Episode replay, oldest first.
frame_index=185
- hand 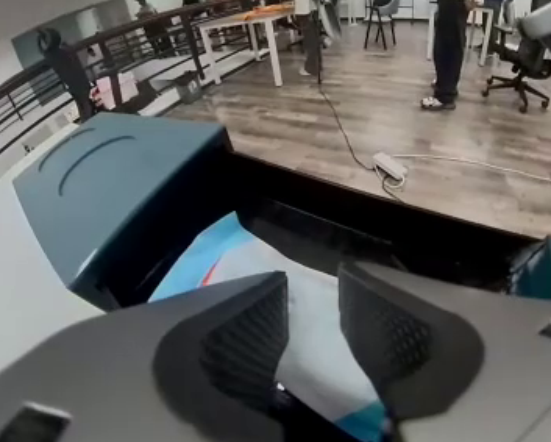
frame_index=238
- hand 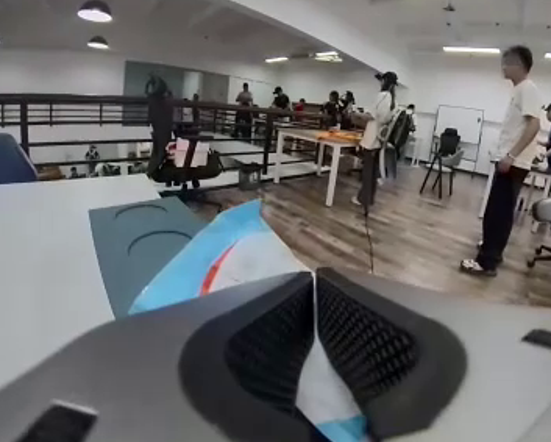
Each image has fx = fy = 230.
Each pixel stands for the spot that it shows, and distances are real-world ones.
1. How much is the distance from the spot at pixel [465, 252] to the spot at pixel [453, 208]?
120 cm.
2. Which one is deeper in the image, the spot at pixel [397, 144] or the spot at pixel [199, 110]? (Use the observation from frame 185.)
The spot at pixel [199, 110].
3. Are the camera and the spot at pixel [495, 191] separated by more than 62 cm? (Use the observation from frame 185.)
Yes.
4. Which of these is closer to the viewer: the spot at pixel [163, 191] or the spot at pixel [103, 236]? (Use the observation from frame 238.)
The spot at pixel [103, 236].
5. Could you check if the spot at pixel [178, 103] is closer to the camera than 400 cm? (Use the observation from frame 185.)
Yes.
